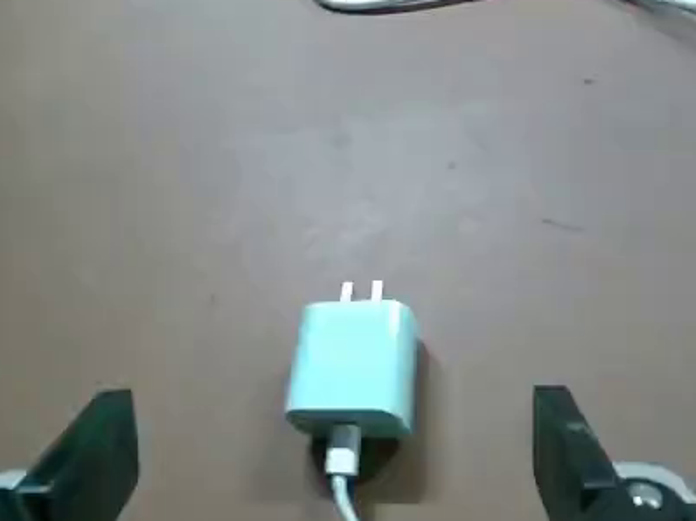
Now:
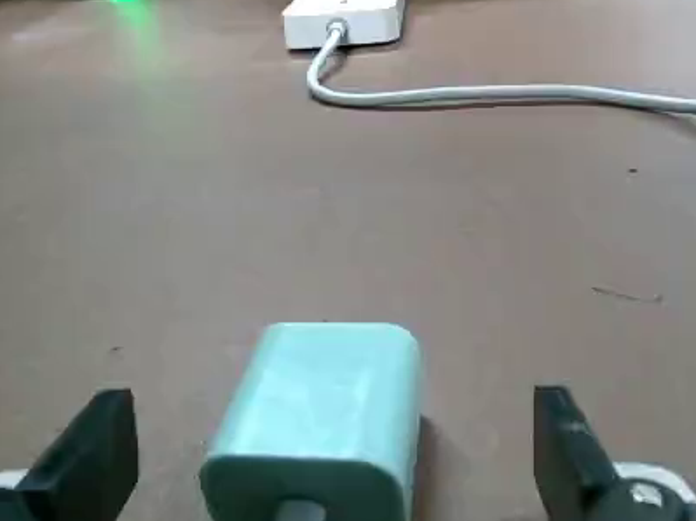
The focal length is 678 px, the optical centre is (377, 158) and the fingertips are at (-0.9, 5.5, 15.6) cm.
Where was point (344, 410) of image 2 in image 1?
[366, 376]
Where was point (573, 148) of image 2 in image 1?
[543, 54]
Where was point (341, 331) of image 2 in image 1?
[358, 313]
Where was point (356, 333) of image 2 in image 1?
[369, 314]
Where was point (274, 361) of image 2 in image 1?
[314, 337]
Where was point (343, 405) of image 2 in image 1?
[365, 373]
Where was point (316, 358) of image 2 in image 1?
[344, 335]
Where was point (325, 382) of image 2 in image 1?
[352, 354]
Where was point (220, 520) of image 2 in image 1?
[301, 429]
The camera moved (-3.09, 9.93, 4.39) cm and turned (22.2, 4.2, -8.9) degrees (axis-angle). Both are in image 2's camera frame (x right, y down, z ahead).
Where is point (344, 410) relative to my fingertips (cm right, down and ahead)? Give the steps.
Match in image 1: (366, 376)
Lens distortion: small
With the camera's turn undone = (366, 376) rotated by (-22.2, -4.2, 8.9) degrees = (241, 719)
Shift in y = 719 - 410 = 309 px
Pixels from centre = 719 - 158 = 561 px
Depth = (focal length × move down - pixels from centre × move ahead) / shift = (678 × 9.93 - 561 × 4.39) / 309 = (6732.54 - 2462.79) / 309 = 4269.75 / 309 = 13.8 cm
Right of the camera = (x - centre x) × depth / focal length = (344 - 377) × 13.8 / 678 = -0.7 cm
Down from the camera = (y - centre y) × depth / focal length = (410 - 158) × 13.8 / 678 = 5.1 cm
Offset = (right, down, depth) - fingertips = (-0.7, 5.1, 13.8) - (-0.9, 5.5, 15.6) = (0.2, -0.4, -1.8) cm
Between the fingers? yes
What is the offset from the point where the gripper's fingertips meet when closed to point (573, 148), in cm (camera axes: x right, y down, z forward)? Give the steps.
Match in image 1: (543, 54)
Lens distortion: small
With the camera's turn undone = (543, 54) rotated by (-22.2, -4.2, 8.9) degrees = (487, 343)
Shift in y = 343 - 148 = 195 px
Pixels from centre = 343 - 158 = 185 px
Depth = (focal length × move down - pixels from centre × move ahead) / shift = (678 × 9.93 - 185 × 4.39) / 195 = (6732.54 - 812.15) / 195 = 5920.39 / 195 = 30.4 cm
Right of the camera = (x - centre x) × depth / focal length = (573 - 377) × 30.4 / 678 = 8.8 cm
Down from the camera = (y - centre y) × depth / focal length = (148 - 158) × 30.4 / 678 = -0.4 cm
Offset = (right, down, depth) - fingertips = (8.8, -0.4, 30.4) - (-0.9, 5.5, 15.6) = (9.7, -5.9, 14.8) cm
Between the fingers? no
